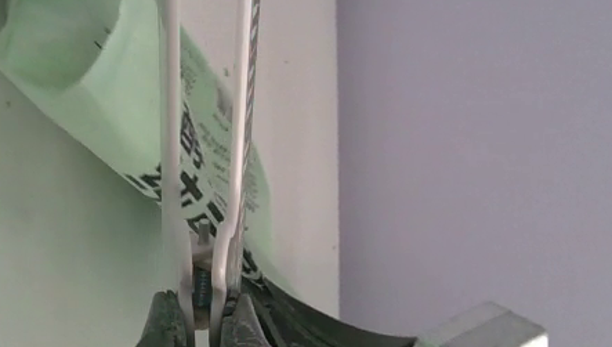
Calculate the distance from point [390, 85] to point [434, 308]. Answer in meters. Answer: My estimate is 0.324 metres.
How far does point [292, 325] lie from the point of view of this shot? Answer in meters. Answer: The depth is 0.286 metres.
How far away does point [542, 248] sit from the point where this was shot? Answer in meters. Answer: About 0.795 metres.
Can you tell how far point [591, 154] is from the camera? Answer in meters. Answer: 0.795 metres.
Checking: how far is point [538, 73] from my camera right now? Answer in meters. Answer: The camera is 0.835 metres from point [538, 73].
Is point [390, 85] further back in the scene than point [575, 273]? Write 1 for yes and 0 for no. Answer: 1
